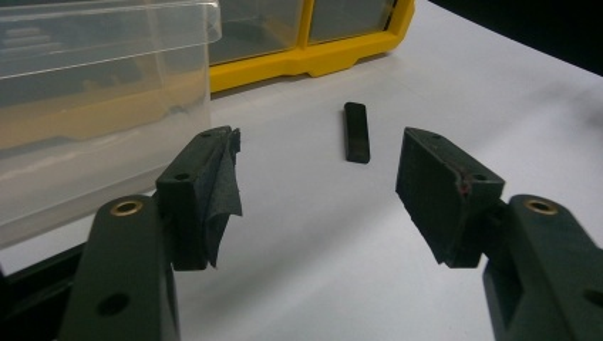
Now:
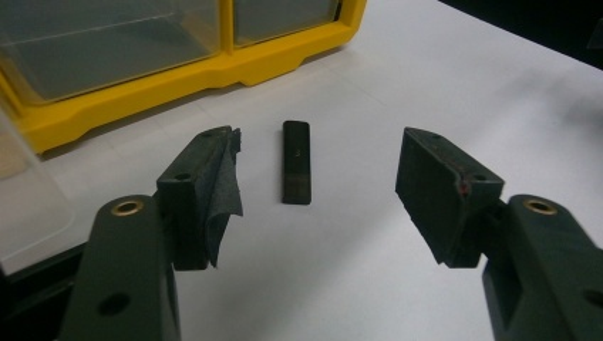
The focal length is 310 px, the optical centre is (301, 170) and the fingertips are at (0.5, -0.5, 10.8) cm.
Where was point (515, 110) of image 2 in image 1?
[541, 113]
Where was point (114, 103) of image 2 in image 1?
[218, 77]
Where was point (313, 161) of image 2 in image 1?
[369, 134]
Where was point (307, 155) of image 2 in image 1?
[365, 128]
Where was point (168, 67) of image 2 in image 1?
[256, 54]
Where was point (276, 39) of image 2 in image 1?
[338, 40]
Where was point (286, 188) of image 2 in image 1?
[349, 149]
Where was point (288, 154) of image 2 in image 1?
[350, 126]
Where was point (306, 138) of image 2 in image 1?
[363, 116]
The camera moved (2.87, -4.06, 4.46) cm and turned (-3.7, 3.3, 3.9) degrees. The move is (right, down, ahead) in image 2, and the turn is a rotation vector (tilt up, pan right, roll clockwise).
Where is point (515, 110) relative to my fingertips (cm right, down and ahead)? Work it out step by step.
In image 1: (541, 113)
Lens distortion: small
Corrected for the turn = (541, 113) rotated by (3.7, -3.3, -3.9) degrees = (512, 80)
Disparity in y = 80 - 110 = -30 px
Pixels from centre = 80 - 170 = -90 px
Depth = (focal length * move down - pixels from centre * move ahead) / disparity = (310 * (-4.06) - (-90) * 4.46) / (-30) = (-1258.6 - (-401.4)) / (-30) = -857.2 / (-30) = 28.6 cm
Right of the camera ~ 20.0 cm
Down from the camera ~ -5.7 cm
From the fingertips = (right, down, depth) - fingertips = (20.0, -5.7, 28.6) - (0.5, -0.5, 10.8) = (19.5, -5.2, 17.8) cm
Would the fingertips close on that exact spot? no
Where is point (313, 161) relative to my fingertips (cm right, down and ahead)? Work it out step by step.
In image 1: (369, 134)
Lens distortion: small
Corrected for the turn = (369, 134) rotated by (3.7, -3.3, -3.9) degrees = (348, 110)
Disparity in y = 110 - 161 = -51 px
Pixels from centre = 110 - 170 = -60 px
Depth = (focal length * move down - pixels from centre * move ahead) / disparity = (310 * (-4.06) - (-60) * 4.46) / (-51) = (-1258.6 - (-267.6)) / (-51) = -991 / (-51) = 19.4 cm
Right of the camera = (x - centre x) * depth / focal length = (313 - 301) * 19.4 / 310 = 0.8 cm
Down from the camera = (y - centre y) * depth / focal length = (161 - 170) * 19.4 / 310 = -0.6 cm
From the fingertips = (right, down, depth) - fingertips = (0.8, -0.6, 19.4) - (0.5, -0.5, 10.8) = (0.3, -0.1, 8.6) cm
Would the fingertips close on that exact spot? no
